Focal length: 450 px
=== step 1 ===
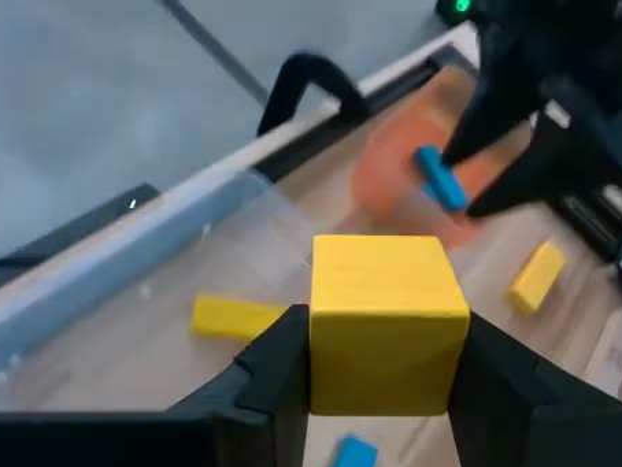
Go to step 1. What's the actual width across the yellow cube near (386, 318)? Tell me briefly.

The yellow cube near (386, 318) has a width of 3.0 centimeters.

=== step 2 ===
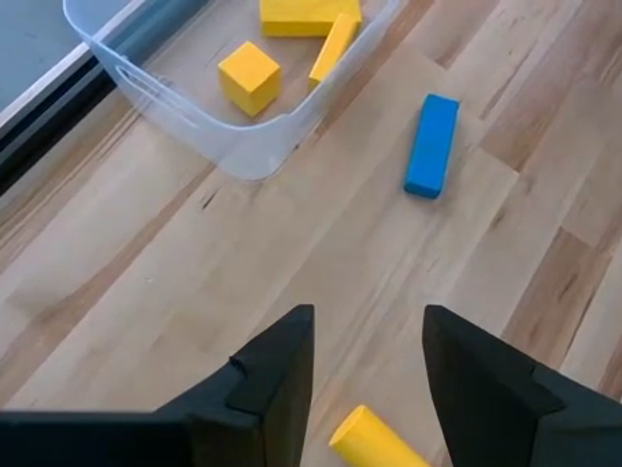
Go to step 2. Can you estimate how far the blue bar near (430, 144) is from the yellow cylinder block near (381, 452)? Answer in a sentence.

Measured in 3D, the distance from the yellow cylinder block near (381, 452) to the blue bar near (430, 144) is 20.1 centimeters.

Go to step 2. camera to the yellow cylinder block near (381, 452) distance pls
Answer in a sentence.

The distance from the camera to the yellow cylinder block near (381, 452) comes out to 23.8 centimeters.

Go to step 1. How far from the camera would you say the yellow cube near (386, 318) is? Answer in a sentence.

The distance between the lens and the yellow cube near (386, 318) is 8.3 centimeters.

